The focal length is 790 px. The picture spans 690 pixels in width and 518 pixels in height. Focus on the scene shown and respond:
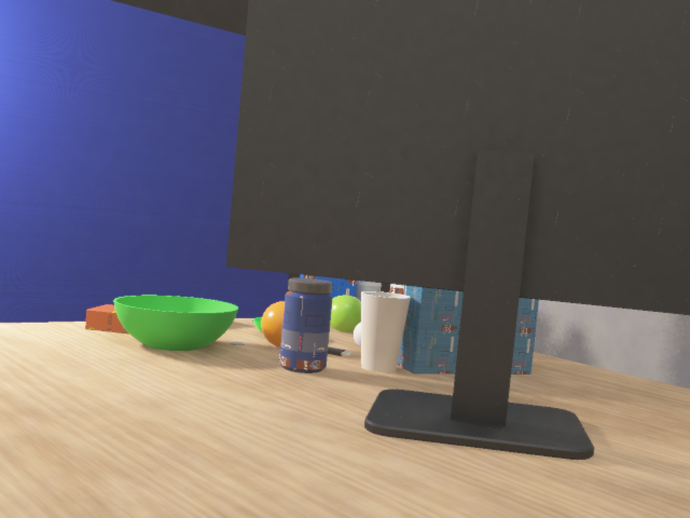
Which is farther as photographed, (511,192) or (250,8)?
(250,8)

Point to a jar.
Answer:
(306, 325)

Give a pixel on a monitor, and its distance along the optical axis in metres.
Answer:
[520,169], 0.765 metres

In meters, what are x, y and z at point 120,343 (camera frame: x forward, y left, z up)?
(1.090, 0.304, -0.115)

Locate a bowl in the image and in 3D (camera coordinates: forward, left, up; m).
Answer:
(175, 324), at (1.028, 0.217, -0.084)

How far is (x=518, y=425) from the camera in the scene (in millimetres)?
786

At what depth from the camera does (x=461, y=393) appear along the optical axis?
784 mm

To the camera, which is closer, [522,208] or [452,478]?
[452,478]

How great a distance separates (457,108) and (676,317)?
789mm

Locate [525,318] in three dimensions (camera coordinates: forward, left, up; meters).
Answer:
(1.112, -0.256, -0.085)

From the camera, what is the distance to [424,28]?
800mm

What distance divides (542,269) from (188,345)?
50.0cm

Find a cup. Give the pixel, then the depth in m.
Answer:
(382,329), 1.039 m

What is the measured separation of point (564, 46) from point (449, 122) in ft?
0.45

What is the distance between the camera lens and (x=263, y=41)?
82.6cm

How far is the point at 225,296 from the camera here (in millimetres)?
1799

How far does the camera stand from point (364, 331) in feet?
3.46

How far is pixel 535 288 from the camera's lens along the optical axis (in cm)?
79.4

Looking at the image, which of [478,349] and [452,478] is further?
[478,349]

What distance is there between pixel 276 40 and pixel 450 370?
0.50 metres

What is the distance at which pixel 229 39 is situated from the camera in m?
1.74
